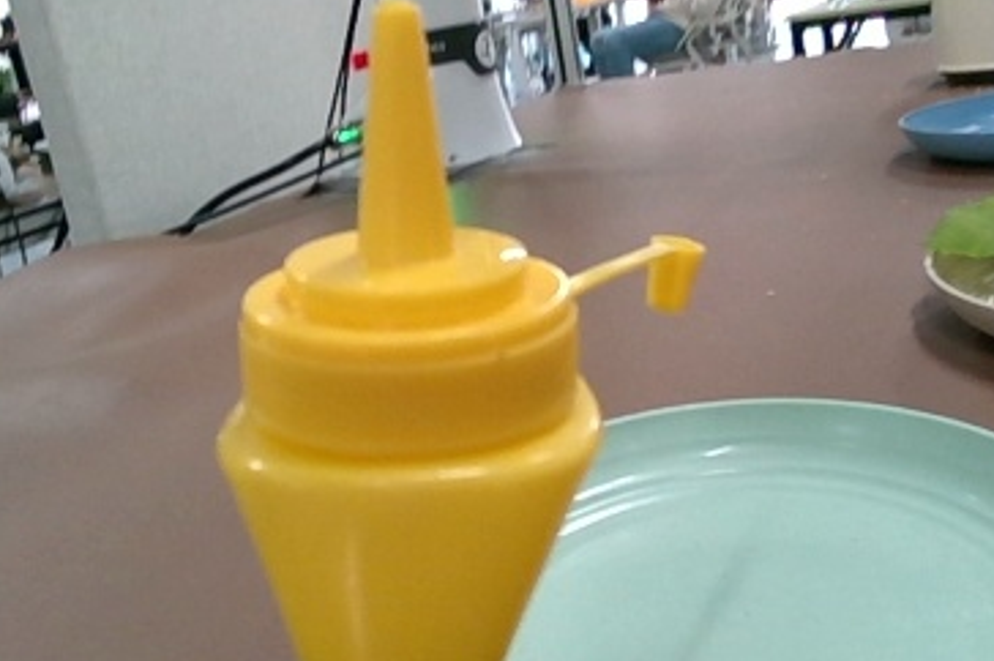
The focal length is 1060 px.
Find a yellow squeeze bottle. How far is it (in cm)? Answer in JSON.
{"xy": [410, 435], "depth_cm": 10.7}
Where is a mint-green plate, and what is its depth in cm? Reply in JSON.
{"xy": [886, 580], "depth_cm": 29.0}
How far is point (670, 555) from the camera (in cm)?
32.1
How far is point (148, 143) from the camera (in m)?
1.166
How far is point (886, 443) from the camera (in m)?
0.340
